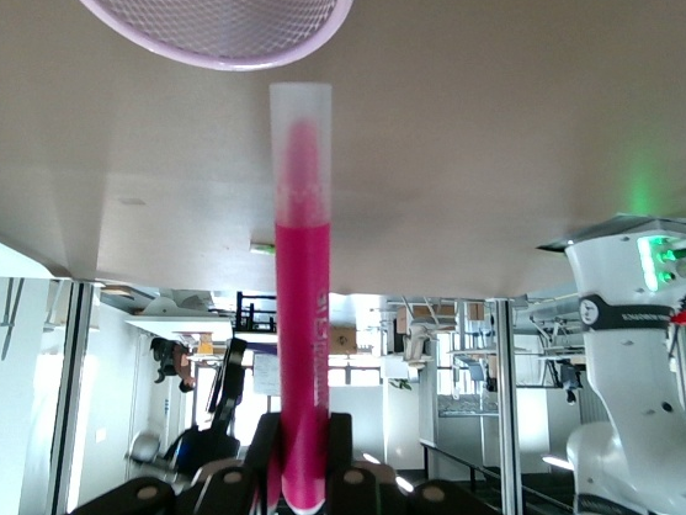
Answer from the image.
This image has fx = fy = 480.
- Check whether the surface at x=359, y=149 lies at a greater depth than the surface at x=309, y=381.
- yes
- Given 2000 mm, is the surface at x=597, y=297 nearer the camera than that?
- yes
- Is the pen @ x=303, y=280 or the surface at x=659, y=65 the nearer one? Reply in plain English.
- Should be the pen @ x=303, y=280.
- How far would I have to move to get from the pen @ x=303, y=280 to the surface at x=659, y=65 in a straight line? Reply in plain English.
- About 340 mm, straight-line.
